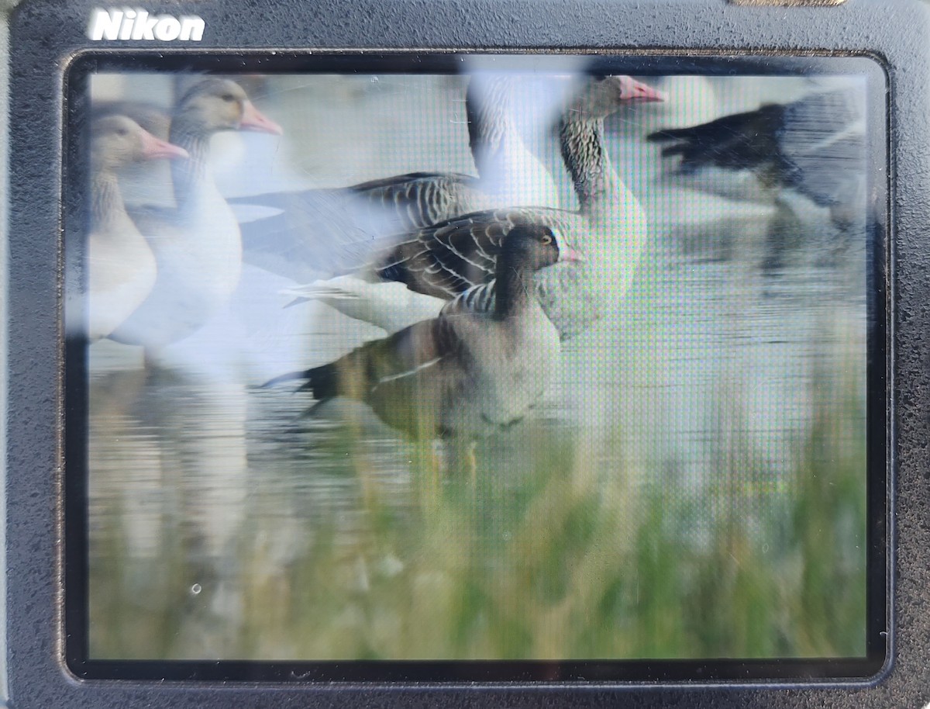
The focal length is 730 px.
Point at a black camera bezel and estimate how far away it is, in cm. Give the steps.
Location: (425, 665)
Edges: (68, 386), (883, 386)
Size in pixels = 883 − 68 = 815 px
Actual size ≈ 6.8 cm
Depth = focal length × actual size ÷ size in pixels = 730 × 6.8 ÷ 815 = 6.1 cm
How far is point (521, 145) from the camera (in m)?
0.061
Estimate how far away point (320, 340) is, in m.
0.061
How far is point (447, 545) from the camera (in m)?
0.061
